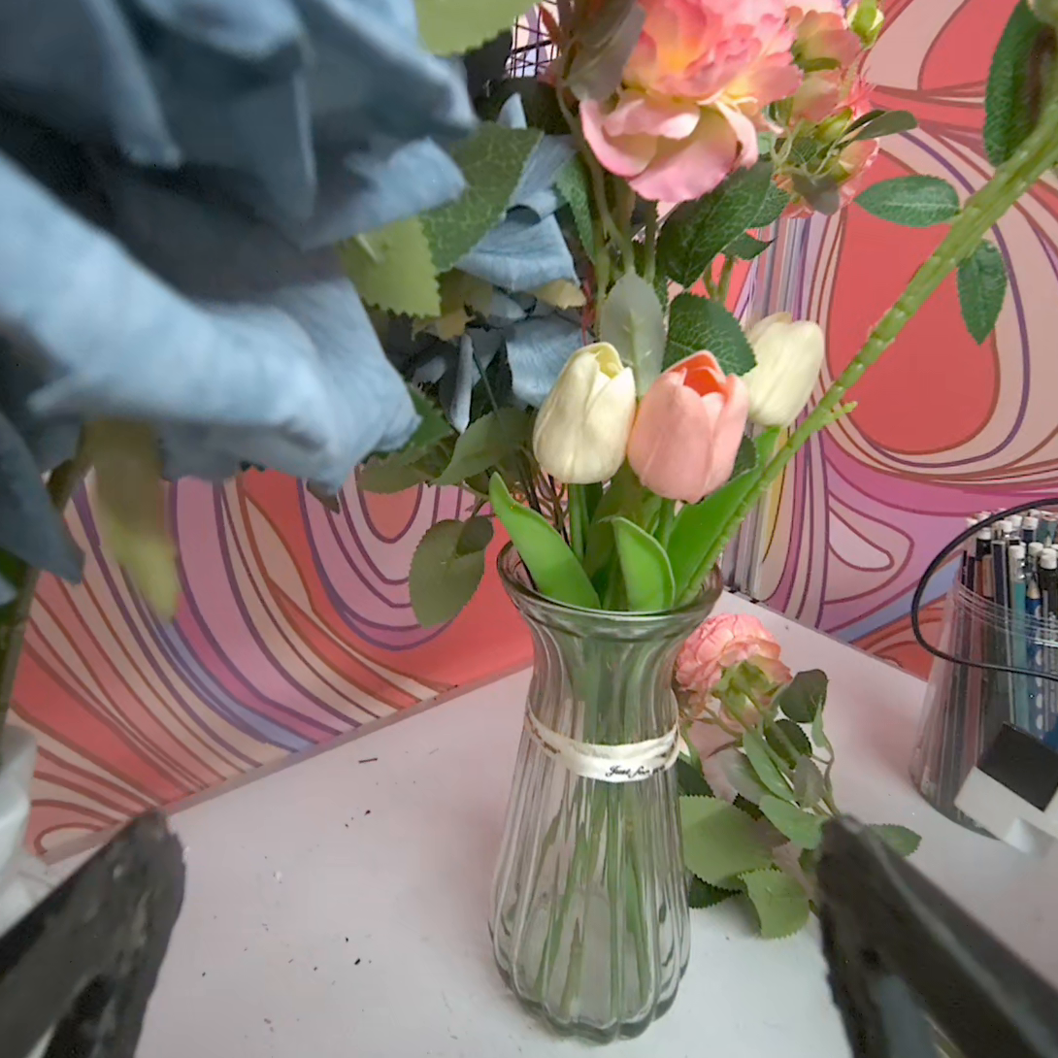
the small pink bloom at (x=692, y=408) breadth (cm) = 3.1
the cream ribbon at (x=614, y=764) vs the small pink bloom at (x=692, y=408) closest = small pink bloom
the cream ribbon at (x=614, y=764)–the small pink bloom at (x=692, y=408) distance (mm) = 160
